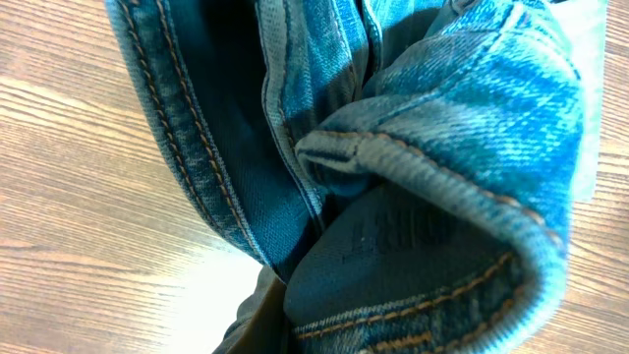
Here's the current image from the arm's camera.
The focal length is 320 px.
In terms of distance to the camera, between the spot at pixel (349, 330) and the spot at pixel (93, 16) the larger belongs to the spot at pixel (93, 16).
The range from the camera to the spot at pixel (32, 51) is 30.7 cm.
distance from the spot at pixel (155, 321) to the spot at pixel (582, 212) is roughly 50.4 cm
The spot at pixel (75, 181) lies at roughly 33.0 cm from the camera.
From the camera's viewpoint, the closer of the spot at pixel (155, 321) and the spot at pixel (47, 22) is the spot at pixel (47, 22).
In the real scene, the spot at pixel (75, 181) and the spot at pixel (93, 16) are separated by 16.6 cm, point to point.
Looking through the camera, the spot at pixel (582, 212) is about 36.3 cm away.
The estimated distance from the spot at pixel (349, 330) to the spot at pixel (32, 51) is 40.3 cm.
